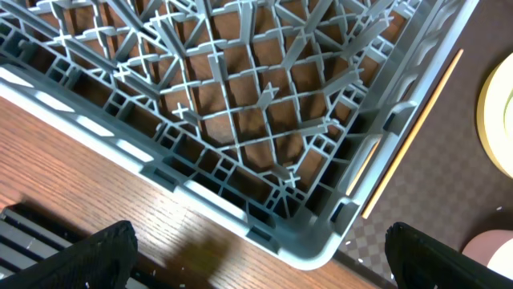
jaw alignment to the dish rack at (100,76): Left by 16.6 cm / up by 1.7 cm.
jaw tips to the dish rack at (100,76) forward along the gripper's axis: 20.4 cm.
